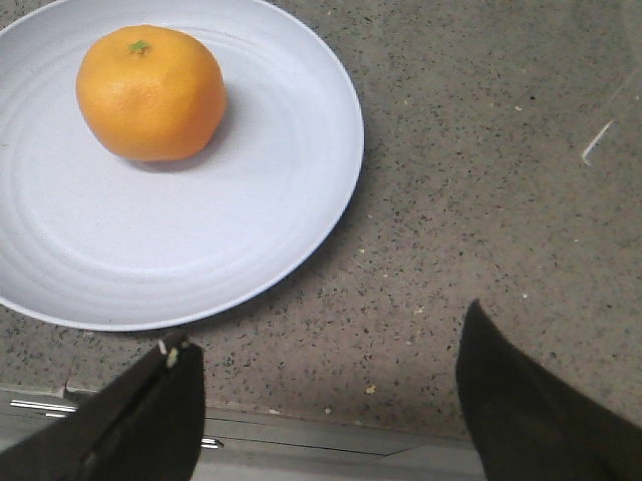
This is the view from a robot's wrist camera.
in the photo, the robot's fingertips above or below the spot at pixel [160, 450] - above
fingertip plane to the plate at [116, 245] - 14.3cm
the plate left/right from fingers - left 11.0cm
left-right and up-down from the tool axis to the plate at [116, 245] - left 11.0cm and down 2.9cm
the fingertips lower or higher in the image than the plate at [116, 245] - lower
